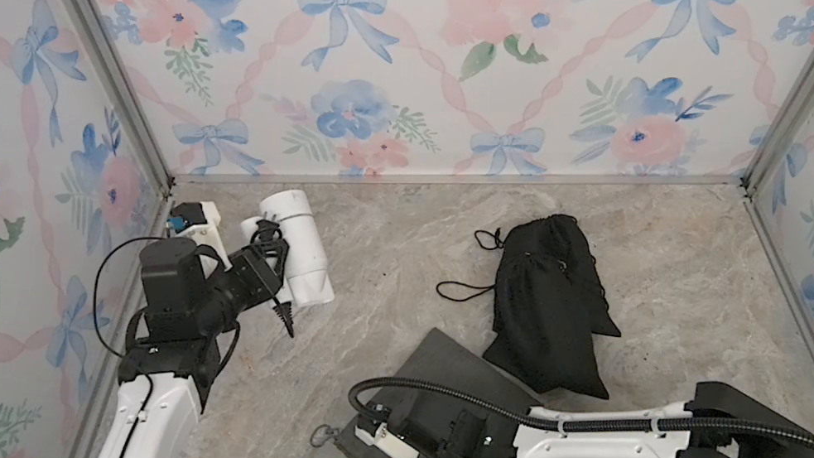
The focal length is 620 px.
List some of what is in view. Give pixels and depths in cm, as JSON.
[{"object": "plain black drawstring pouch", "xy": [567, 246], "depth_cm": 102.6}]
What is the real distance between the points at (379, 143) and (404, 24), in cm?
25.5
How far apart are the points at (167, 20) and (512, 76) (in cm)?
58.0
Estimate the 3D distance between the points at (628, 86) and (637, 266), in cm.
32.1
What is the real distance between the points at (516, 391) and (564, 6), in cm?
61.1
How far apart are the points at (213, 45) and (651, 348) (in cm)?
87.8
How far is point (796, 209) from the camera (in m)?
1.14
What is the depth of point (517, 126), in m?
1.17
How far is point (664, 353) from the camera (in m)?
0.99
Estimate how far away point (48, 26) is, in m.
0.91
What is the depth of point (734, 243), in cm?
113.3
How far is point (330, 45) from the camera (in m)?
1.04
